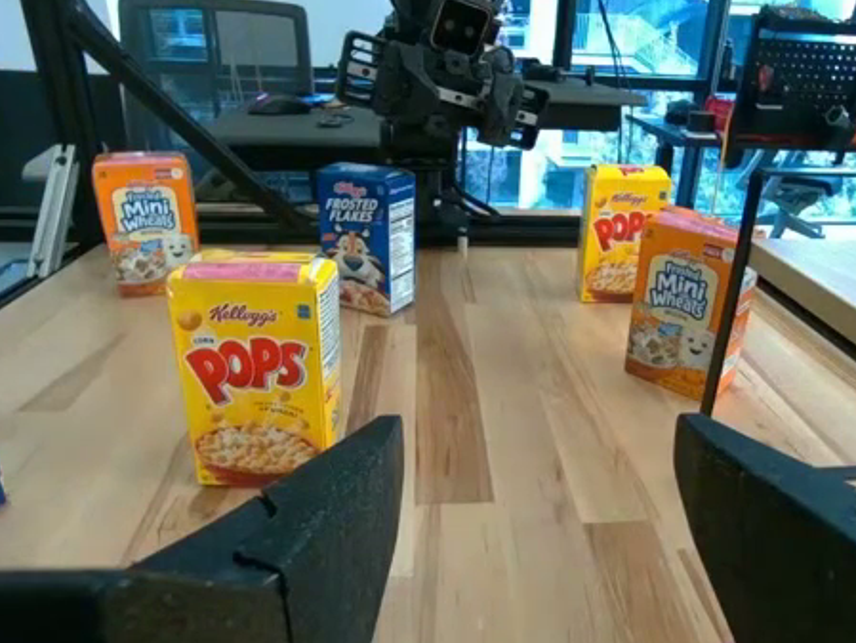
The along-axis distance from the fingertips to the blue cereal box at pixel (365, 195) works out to 42.6 cm.
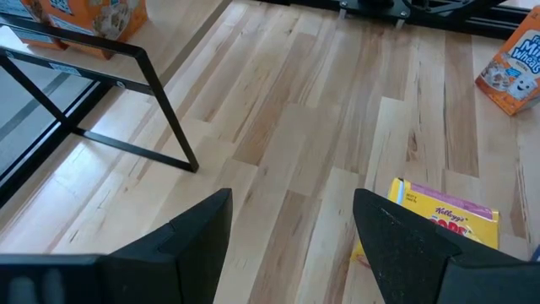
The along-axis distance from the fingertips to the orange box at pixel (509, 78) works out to 29.1 cm.
